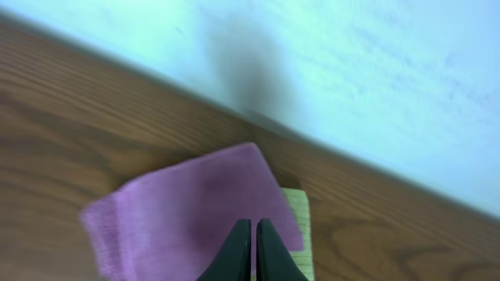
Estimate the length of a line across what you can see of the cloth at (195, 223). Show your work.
Real span ≈ 17.4 cm
Opposite edges: (97, 255), (283, 195)
Apparent span = √((283 − 97)² + (255 − 195)²) = 195 px
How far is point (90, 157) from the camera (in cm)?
25.3
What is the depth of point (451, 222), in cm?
37.6
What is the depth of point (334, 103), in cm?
30.6
